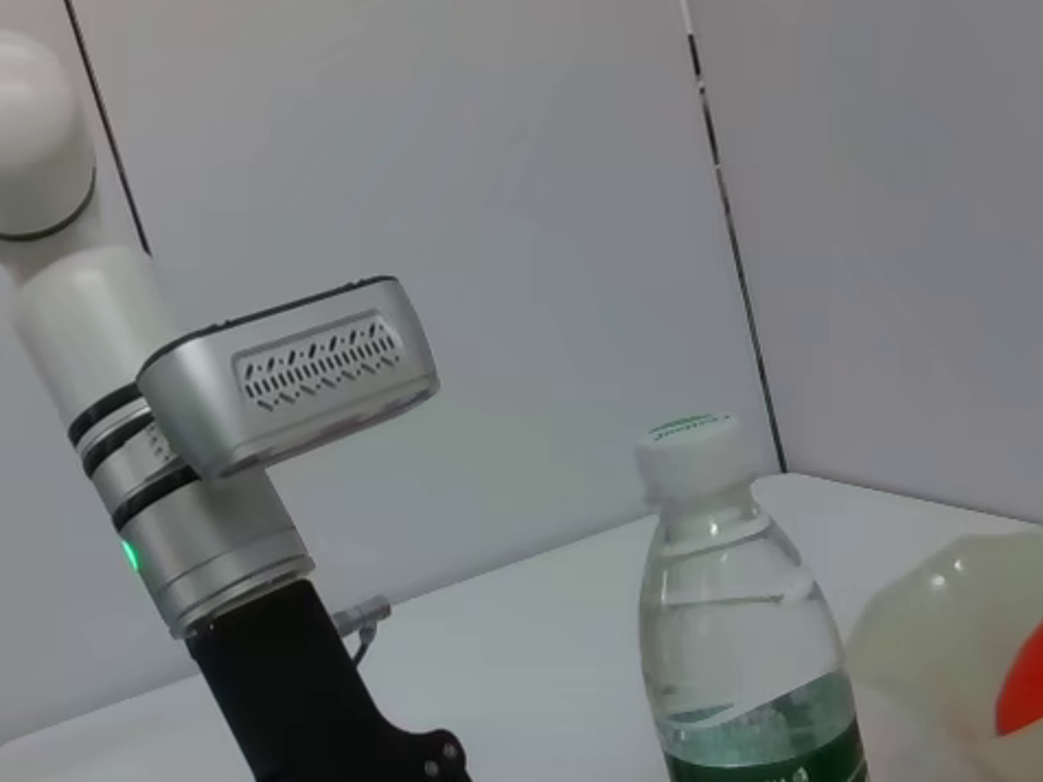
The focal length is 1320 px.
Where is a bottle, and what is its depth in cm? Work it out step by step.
Location: (739, 634)
Endpoints: (658, 730), (848, 687)
Size in pixels = √((848 − 658)² + (730 − 687)²) = 195 px
True size ≈ 5.7 cm
Depth = focal length × true size ÷ size in pixels = 1320 × 5.7 ÷ 195 = 38.6 cm
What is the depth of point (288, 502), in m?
0.91
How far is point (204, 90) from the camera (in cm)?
85.0
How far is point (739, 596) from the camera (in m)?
0.39
